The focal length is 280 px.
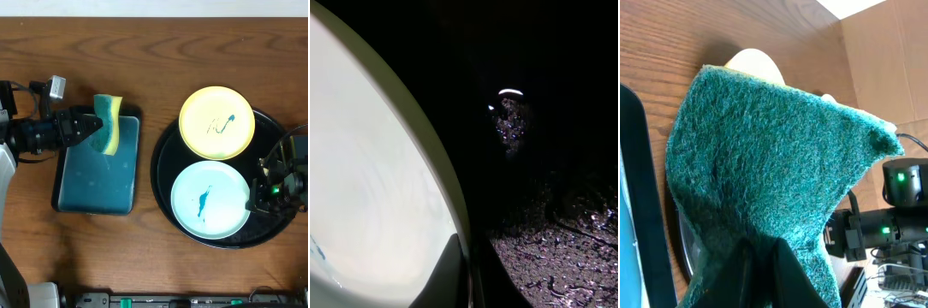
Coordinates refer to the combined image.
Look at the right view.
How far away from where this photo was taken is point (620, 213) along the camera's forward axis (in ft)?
0.786

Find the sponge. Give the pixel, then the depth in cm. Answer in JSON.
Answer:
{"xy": [768, 162], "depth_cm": 9.1}

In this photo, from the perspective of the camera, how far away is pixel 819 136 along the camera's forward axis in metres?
0.092

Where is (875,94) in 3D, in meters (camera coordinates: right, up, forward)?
(0.306, 0.180, 0.855)

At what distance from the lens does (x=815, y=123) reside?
0.298ft

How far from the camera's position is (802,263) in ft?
0.320

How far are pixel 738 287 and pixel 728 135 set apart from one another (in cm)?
4.7

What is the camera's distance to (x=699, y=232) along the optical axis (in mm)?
95

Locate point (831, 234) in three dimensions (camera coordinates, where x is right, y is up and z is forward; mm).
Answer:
(87, -121, 424)

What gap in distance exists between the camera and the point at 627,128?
247 millimetres

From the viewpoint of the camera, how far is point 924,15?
774 millimetres

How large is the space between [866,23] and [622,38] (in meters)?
0.770

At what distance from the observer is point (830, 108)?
9.1 centimetres

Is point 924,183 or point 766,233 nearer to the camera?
point 766,233

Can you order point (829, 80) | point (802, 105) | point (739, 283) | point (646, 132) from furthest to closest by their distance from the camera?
point (829, 80) > point (646, 132) > point (802, 105) > point (739, 283)

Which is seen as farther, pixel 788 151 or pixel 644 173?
pixel 644 173

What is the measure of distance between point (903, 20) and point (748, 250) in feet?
2.968

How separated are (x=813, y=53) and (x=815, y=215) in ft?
2.253
